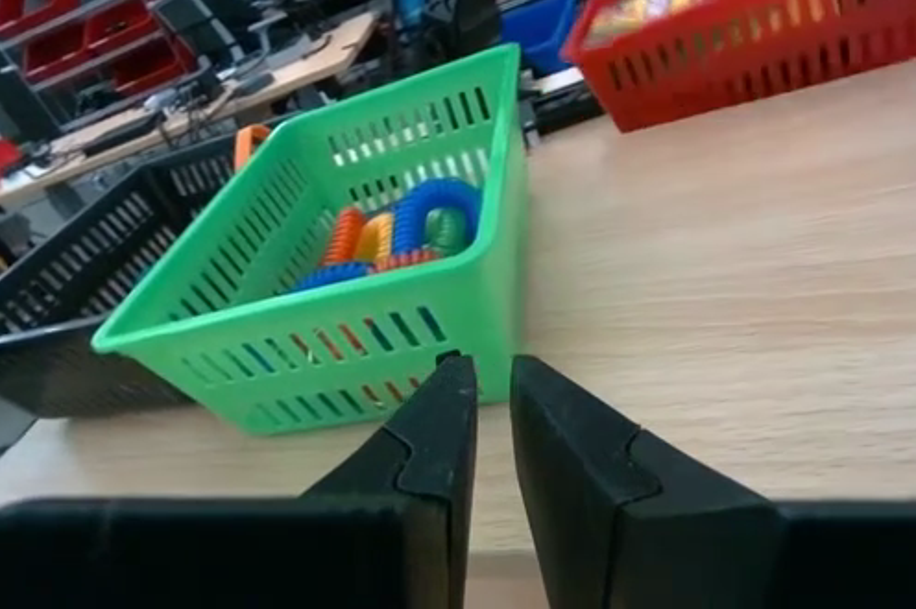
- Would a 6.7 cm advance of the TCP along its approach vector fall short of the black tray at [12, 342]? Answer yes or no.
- yes
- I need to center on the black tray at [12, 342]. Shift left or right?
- left
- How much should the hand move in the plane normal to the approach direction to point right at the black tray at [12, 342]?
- left: 15.8 cm, down: 3.4 cm
